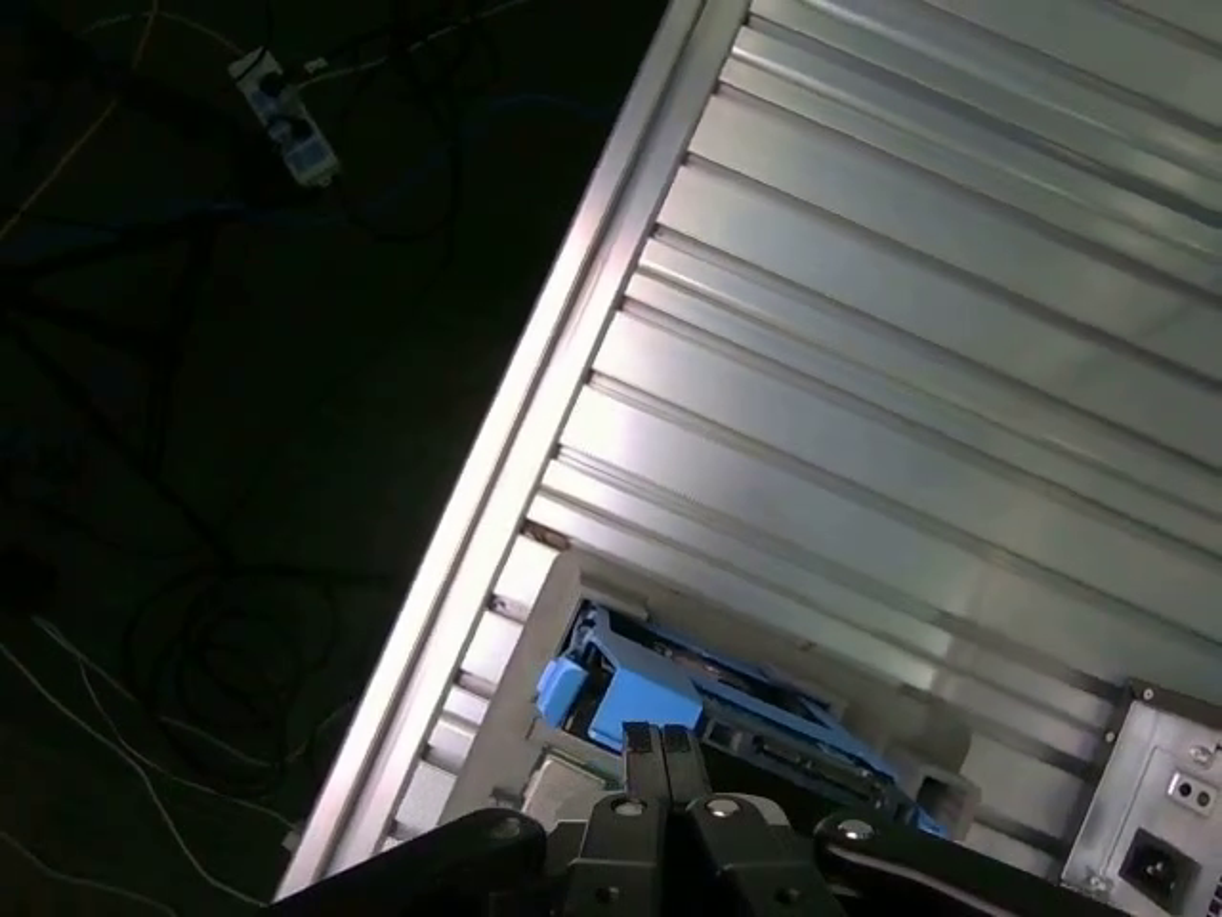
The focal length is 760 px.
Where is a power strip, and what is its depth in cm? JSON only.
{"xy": [270, 94], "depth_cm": 118.4}
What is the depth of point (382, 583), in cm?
119.1
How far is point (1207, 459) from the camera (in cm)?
37.0
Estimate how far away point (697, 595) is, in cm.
36.8
